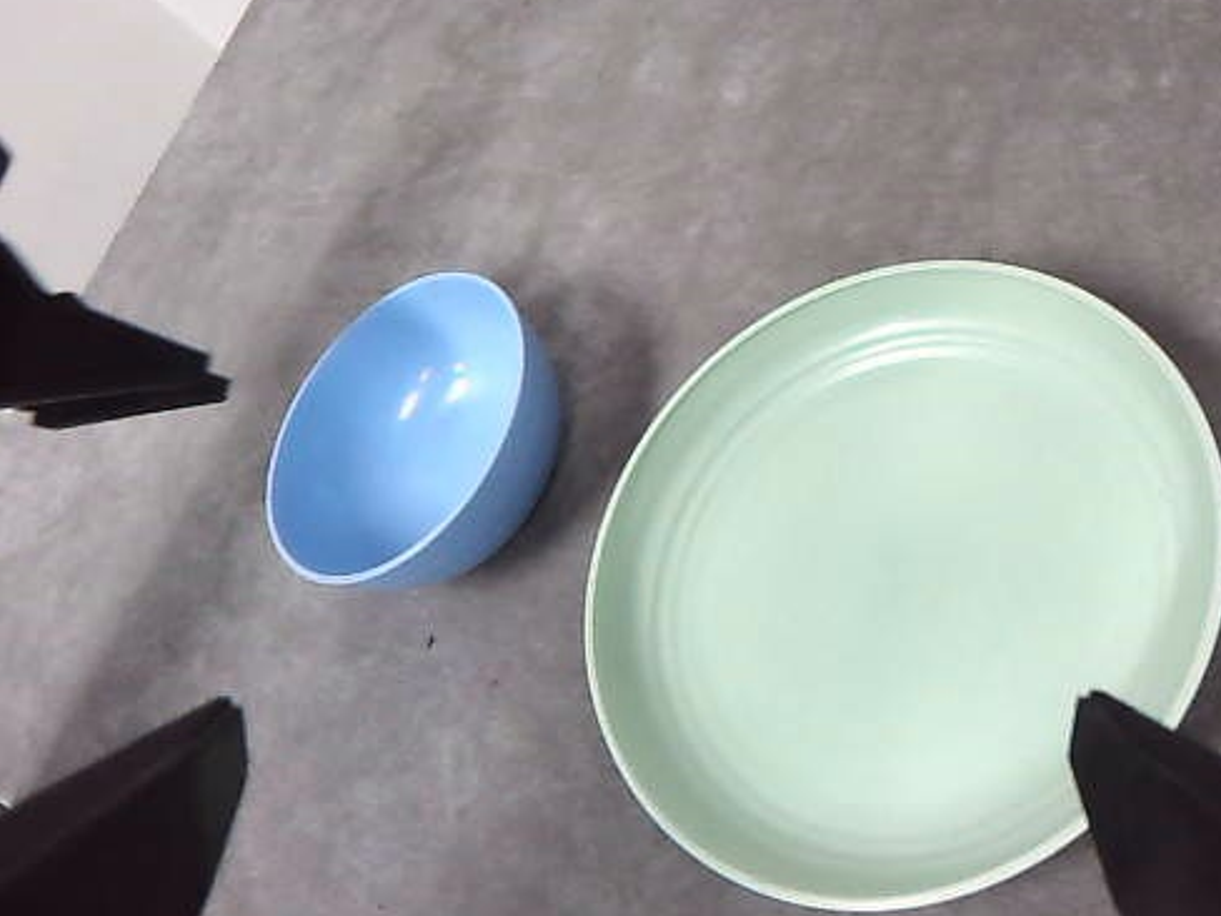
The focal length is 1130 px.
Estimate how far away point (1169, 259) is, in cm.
34.4
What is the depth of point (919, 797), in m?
0.312
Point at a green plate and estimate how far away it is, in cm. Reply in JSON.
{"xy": [924, 514], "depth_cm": 34.8}
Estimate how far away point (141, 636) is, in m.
0.568
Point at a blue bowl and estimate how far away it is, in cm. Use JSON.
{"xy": [414, 456], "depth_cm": 49.5}
